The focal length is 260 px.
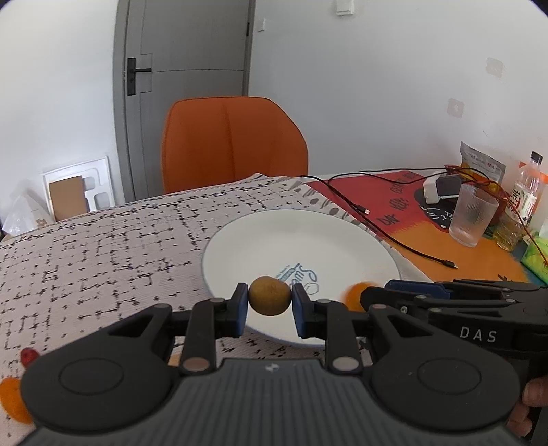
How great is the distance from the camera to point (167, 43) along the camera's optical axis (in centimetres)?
111.8

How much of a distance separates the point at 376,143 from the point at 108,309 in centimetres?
96.0

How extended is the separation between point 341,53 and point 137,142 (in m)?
1.23

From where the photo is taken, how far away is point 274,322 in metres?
0.22

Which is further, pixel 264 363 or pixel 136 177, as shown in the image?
pixel 136 177

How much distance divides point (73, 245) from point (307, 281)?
1.069ft

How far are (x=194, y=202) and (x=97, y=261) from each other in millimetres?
193

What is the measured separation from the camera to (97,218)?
1.150 feet

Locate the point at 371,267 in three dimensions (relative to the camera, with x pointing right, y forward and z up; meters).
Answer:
(0.113, 0.273, -0.043)

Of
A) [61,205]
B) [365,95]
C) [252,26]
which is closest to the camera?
[365,95]

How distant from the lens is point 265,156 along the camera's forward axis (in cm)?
79.8

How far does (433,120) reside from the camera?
64.4 centimetres

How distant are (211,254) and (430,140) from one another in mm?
780

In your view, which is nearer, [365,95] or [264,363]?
[264,363]

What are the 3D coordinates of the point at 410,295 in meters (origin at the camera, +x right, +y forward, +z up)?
(0.087, 0.140, -0.042)

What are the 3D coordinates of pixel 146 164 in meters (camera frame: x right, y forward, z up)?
(-0.790, 1.437, 0.406)

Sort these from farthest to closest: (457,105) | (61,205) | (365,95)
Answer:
(61,205), (365,95), (457,105)

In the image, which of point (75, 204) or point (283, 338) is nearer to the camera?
point (283, 338)

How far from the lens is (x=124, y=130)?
1.26 meters

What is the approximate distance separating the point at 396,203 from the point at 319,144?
0.73 m

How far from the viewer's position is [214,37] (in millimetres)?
1242

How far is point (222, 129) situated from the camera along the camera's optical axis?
2.329ft

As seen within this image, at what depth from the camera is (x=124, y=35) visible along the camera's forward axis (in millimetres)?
946
